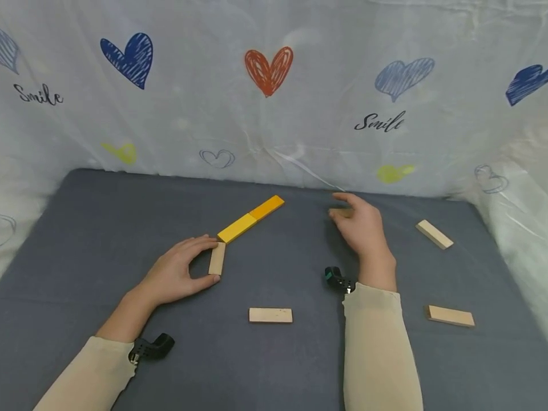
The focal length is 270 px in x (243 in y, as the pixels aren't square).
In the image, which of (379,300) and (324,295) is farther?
(324,295)

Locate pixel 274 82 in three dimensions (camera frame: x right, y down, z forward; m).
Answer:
(0.000, -0.213, 0.426)

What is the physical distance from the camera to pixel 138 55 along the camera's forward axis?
365 millimetres

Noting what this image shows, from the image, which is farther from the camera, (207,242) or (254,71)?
(207,242)

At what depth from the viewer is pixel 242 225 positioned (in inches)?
22.69

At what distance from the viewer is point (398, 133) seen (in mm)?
525

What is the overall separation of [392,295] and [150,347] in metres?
0.386

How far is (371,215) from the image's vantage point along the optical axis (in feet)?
1.702

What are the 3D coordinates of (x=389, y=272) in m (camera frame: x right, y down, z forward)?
(0.189, 0.123, 0.475)

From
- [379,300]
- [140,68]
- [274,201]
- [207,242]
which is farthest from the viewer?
[274,201]

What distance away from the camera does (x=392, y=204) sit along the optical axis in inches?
26.59

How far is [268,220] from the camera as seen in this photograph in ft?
1.970

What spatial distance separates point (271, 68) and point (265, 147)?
0.554 feet

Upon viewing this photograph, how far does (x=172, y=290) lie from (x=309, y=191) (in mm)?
405

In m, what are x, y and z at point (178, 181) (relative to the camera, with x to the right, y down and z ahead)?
(-0.239, -0.066, 0.650)

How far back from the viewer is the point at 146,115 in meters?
0.469

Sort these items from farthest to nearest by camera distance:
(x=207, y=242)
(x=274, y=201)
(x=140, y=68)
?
(x=274, y=201) > (x=207, y=242) > (x=140, y=68)

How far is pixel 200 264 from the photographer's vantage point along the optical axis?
0.498 meters

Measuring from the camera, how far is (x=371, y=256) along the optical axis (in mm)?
474

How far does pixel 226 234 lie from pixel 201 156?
199mm

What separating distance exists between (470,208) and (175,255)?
682 millimetres

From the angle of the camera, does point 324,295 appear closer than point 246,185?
Yes

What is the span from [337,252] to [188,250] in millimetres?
306
